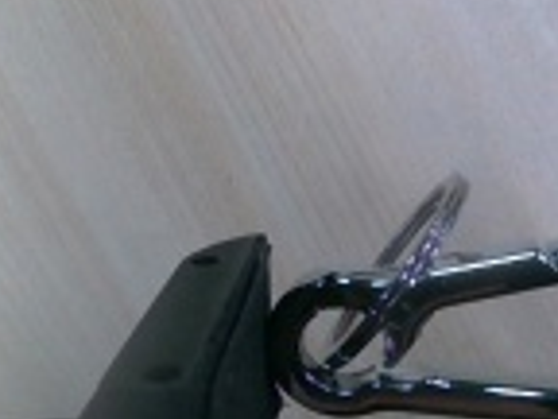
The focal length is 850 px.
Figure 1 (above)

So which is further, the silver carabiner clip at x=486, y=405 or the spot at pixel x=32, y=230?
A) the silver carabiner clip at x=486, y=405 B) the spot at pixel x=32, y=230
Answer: B)
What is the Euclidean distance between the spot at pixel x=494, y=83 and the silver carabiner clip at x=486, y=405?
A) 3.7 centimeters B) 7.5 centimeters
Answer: B)
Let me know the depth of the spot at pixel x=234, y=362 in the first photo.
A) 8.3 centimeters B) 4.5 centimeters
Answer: A)
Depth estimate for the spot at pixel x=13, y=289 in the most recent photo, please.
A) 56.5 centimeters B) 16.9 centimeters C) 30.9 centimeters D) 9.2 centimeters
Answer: B)
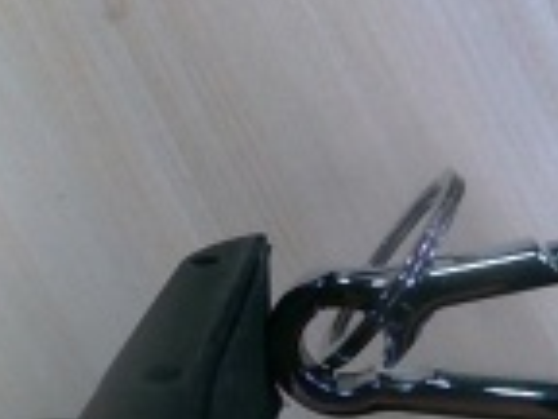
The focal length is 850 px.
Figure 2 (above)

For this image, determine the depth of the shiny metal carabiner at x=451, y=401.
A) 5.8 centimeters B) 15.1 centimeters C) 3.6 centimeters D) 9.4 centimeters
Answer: D)
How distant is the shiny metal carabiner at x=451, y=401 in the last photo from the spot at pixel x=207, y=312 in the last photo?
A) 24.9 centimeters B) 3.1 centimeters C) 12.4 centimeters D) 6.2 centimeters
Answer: B)
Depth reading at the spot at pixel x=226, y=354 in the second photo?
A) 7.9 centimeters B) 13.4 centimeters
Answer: A)
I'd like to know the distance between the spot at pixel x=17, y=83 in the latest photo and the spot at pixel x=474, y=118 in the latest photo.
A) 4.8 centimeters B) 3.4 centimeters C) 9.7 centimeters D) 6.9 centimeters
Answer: C)
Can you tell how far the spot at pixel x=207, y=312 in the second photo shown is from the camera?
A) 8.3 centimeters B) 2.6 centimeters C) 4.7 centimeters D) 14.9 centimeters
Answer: A)
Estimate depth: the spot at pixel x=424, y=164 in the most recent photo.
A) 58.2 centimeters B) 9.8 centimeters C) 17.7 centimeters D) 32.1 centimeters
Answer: C)
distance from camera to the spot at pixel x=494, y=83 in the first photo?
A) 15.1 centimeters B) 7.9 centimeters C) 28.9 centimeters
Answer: A)
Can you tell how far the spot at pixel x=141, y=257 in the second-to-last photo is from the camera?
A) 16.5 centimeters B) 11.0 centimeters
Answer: A)
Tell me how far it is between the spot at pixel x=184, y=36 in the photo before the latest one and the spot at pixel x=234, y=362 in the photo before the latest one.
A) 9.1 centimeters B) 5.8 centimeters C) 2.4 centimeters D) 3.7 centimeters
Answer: A)
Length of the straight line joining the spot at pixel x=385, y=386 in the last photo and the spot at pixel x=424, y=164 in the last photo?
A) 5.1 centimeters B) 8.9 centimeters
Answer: B)
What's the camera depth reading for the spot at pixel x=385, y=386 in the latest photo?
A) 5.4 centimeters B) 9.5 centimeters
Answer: B)
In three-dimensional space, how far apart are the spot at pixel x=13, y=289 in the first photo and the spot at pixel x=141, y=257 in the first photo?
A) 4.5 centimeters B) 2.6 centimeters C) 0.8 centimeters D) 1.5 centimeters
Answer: B)
